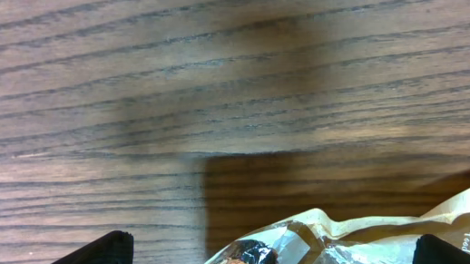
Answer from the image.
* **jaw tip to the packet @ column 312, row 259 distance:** 1.1 inches
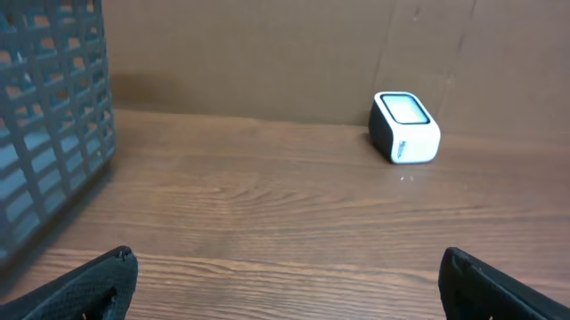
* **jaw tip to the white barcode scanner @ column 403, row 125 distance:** 17.0 inches
